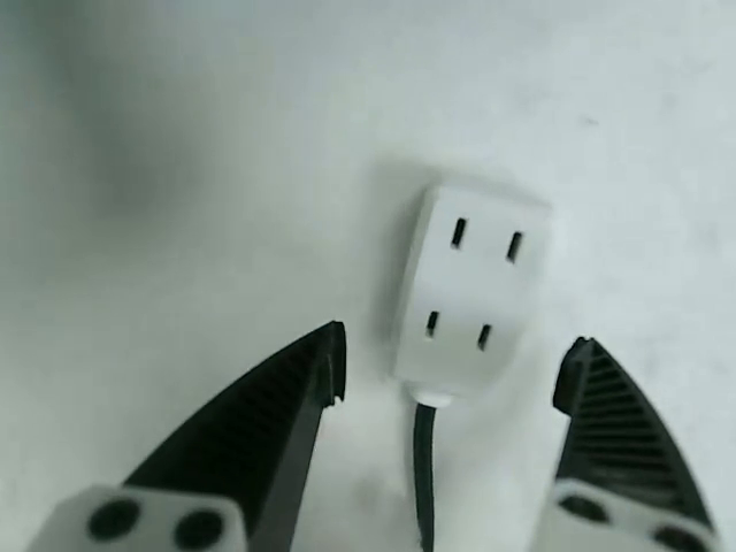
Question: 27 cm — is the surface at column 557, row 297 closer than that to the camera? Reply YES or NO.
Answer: YES.

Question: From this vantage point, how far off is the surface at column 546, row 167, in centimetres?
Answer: About 14.0 cm.

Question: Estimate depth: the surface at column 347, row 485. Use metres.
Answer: About 0.180 m.

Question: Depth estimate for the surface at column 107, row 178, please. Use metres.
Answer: About 0.168 m.

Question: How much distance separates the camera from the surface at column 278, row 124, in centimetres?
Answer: About 15.3 cm.

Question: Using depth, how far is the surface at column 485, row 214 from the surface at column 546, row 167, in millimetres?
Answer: About 21 mm.

